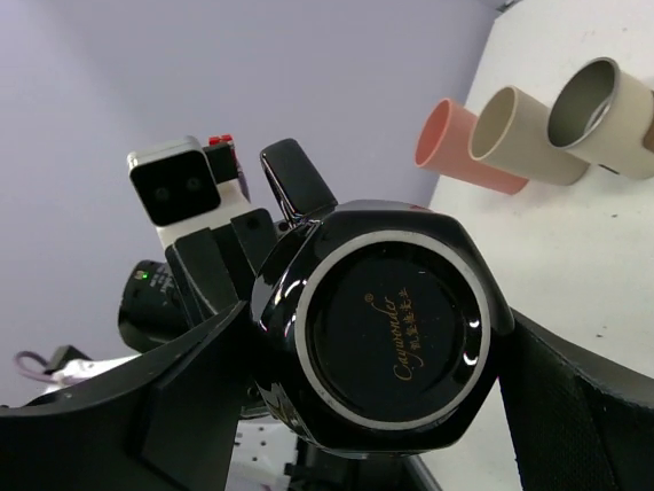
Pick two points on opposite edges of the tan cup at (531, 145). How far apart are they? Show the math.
Actual span ≈ 6.8 cm
Endpoints: (522, 175), (545, 106)
Span in the image = √((545 − 522)² + (175 − 106)²) = 73 px
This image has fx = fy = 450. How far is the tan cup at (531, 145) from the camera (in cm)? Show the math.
Distance = focal length × actual span ÷ span in the image = 450 × 6.8 ÷ 73 = 41.9 cm
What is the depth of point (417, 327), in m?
0.107
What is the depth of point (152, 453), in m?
0.076
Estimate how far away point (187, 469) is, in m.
0.089
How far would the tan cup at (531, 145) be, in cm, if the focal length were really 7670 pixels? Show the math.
Distance = focal length × actual span ÷ span in the image = 7670 × 6.8 ÷ 73 = 714.5 cm
